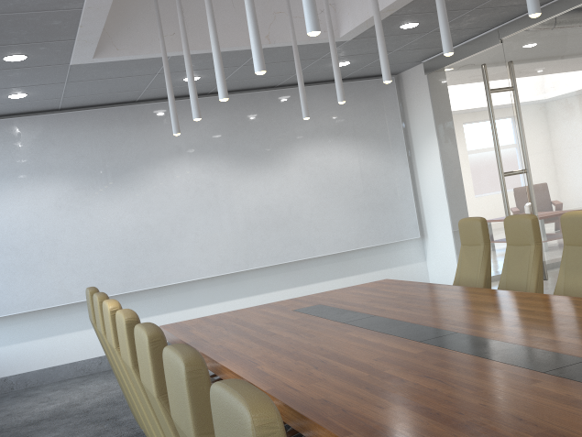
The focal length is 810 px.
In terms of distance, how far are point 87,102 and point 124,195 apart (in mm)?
1312

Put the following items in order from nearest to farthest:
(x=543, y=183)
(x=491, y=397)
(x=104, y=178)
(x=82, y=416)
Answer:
(x=491, y=397) < (x=82, y=416) < (x=543, y=183) < (x=104, y=178)

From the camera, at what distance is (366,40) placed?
30.2ft

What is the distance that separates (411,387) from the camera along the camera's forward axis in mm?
3711

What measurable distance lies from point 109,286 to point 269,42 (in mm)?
4211

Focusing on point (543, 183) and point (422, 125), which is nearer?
point (543, 183)

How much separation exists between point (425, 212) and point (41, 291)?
557cm

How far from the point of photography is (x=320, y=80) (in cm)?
1177

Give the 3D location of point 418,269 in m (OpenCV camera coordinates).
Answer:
(1.96, 0.79, 12.45)

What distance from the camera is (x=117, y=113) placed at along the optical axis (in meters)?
10.9

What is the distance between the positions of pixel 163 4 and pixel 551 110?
435cm

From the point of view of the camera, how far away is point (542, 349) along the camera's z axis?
4.00 m

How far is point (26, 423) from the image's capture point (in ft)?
28.2

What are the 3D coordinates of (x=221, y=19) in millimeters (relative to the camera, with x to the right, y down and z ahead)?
(-714, -2044, 8332)

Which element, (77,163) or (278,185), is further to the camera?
(278,185)

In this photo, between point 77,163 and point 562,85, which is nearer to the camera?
point 562,85

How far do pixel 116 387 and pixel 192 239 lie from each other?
2375 millimetres

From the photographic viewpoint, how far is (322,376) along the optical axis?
4.27 meters

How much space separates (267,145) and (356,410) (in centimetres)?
832

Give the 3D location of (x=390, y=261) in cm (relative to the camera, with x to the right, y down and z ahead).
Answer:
(152, 65, 1231)

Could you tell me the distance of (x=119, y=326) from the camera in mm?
4228

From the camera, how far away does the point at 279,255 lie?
11.6 meters

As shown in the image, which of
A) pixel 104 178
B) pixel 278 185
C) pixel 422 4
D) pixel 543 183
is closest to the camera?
pixel 422 4
